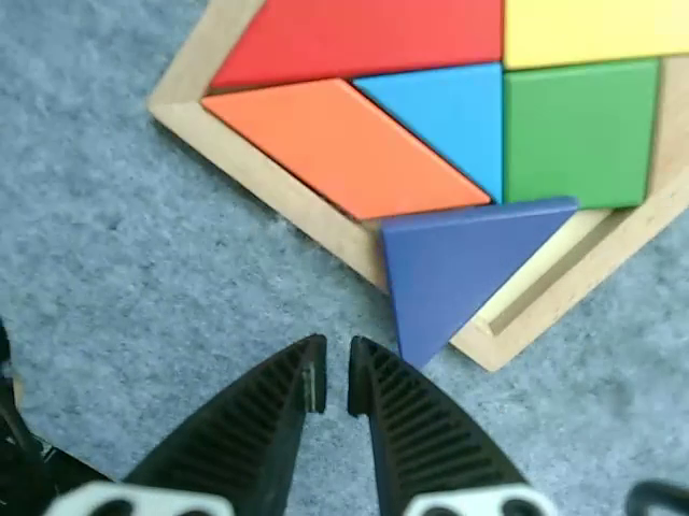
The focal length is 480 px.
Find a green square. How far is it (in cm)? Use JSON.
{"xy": [577, 120], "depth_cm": 11.6}
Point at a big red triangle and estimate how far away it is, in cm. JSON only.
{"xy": [297, 40], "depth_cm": 11.1}
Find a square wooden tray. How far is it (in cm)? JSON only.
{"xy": [599, 239], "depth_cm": 13.0}
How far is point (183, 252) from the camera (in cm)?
14.1
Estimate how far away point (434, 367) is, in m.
0.154
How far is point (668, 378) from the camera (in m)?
0.153
